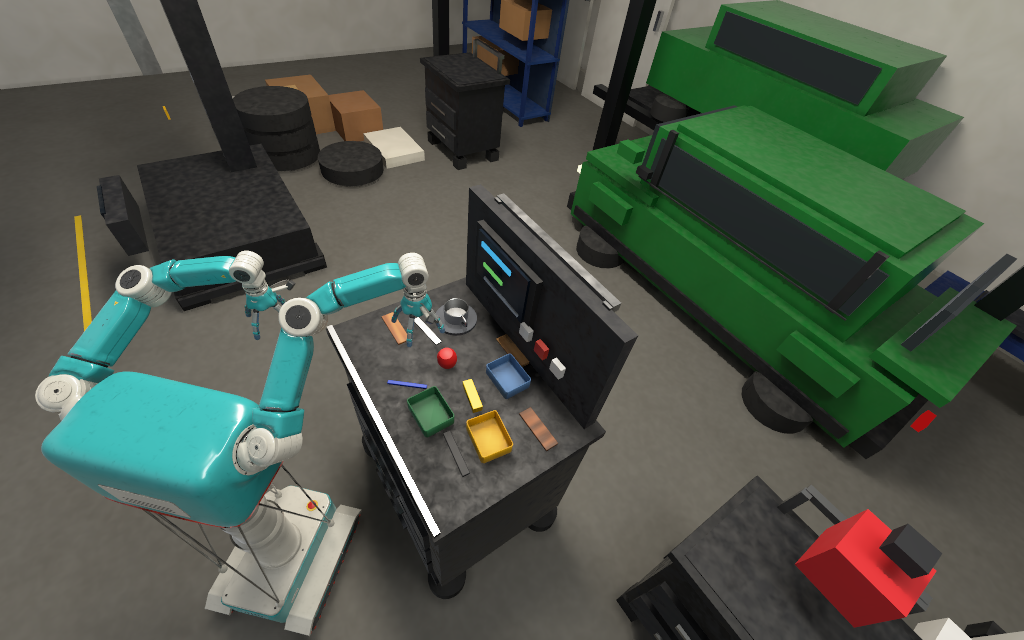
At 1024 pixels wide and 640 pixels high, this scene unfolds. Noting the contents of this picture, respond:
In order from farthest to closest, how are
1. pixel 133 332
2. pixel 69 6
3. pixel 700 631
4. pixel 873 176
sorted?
pixel 69 6, pixel 873 176, pixel 700 631, pixel 133 332

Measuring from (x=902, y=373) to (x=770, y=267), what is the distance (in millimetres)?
790

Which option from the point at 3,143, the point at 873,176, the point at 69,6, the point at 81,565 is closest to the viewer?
the point at 81,565

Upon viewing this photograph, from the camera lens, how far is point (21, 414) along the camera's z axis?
7.466 ft

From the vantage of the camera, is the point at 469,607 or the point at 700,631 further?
the point at 469,607

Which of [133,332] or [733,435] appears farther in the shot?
[733,435]

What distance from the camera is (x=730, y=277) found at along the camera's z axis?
2695 mm

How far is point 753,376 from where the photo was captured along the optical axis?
2.756 m

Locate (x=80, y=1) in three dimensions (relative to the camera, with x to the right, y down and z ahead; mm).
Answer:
(-4303, -3176, 4348)

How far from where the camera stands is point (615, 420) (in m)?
2.615

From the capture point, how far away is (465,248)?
3528 millimetres

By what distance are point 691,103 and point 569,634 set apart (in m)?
3.972

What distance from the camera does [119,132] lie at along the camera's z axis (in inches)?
162.80

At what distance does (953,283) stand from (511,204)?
3273 mm

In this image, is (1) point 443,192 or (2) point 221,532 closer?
(2) point 221,532

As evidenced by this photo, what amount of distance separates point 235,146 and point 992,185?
215.21 inches

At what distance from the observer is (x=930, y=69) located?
3001 mm

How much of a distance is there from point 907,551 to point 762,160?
2185mm

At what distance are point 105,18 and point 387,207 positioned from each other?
3.866 metres

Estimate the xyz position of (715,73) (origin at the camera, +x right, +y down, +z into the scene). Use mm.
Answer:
(1643, -1990, 3520)

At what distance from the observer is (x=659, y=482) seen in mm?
2386

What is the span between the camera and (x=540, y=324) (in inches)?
58.50

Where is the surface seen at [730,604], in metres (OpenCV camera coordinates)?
(0.662, 0.862, 1.321)
